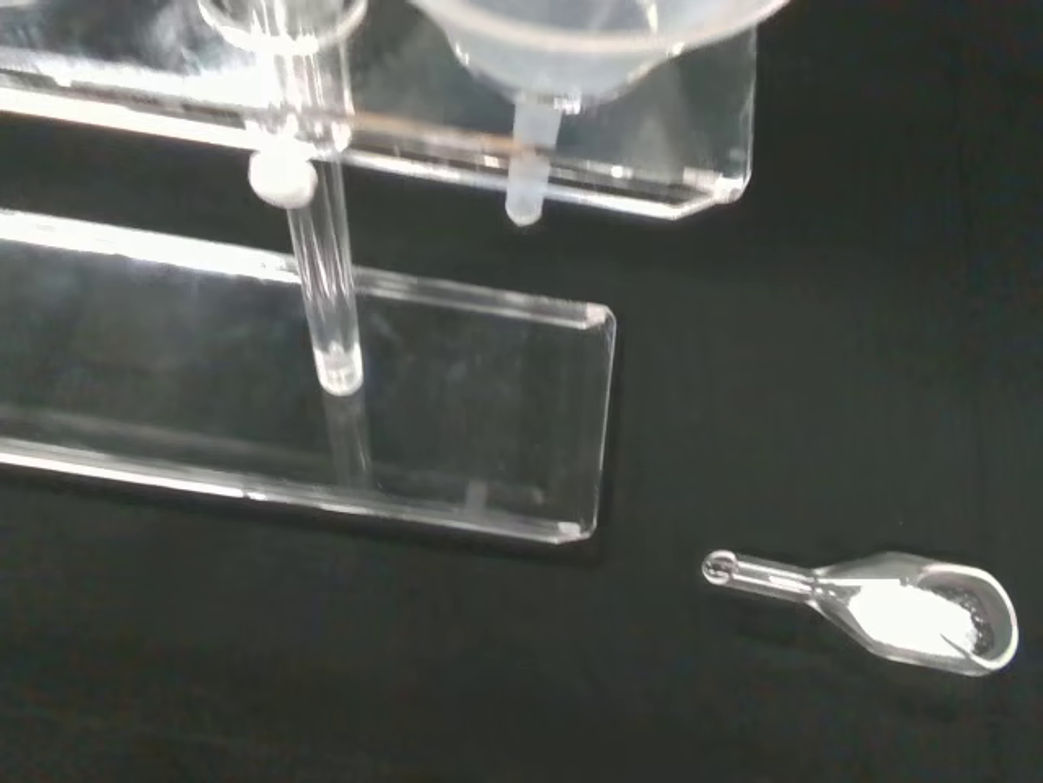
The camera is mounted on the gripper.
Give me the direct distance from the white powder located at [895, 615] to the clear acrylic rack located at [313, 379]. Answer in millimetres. 222 mm
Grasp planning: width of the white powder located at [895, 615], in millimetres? 20 mm
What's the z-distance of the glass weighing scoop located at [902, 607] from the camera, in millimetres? 344 mm
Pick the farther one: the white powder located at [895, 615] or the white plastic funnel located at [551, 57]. the white powder
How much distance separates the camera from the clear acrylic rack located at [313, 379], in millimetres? 369 mm
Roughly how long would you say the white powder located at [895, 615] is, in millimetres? 43 mm
